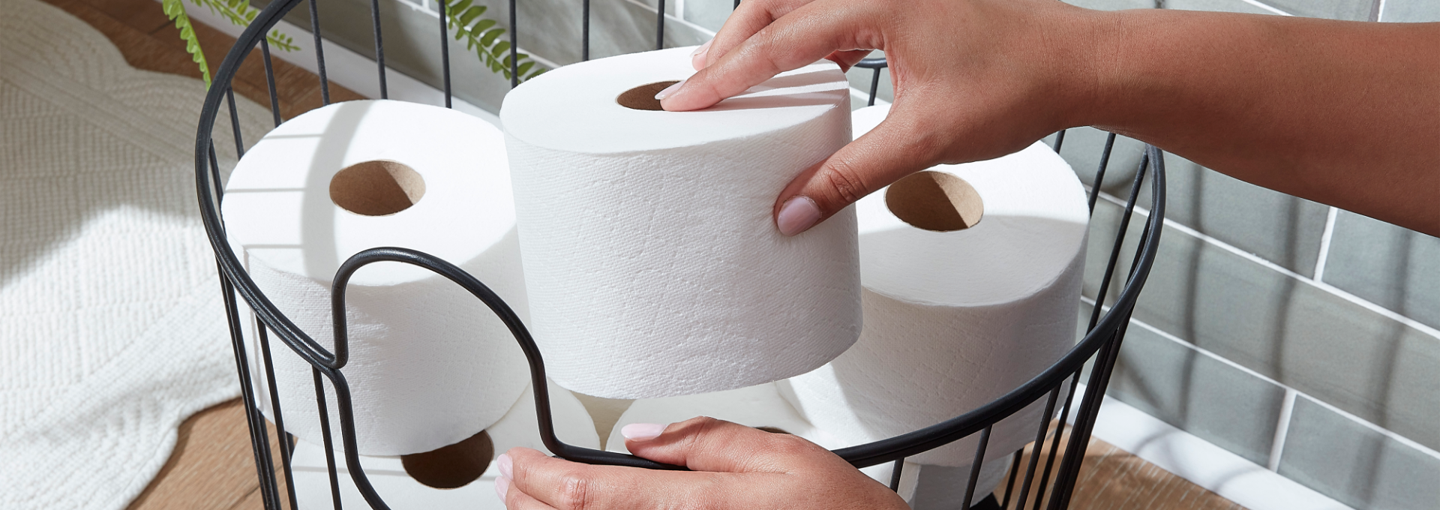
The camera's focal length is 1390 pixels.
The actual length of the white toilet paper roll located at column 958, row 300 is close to 13 cm.
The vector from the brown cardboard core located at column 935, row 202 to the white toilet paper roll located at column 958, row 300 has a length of 9 cm.
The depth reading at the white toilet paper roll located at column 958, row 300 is 51 cm.
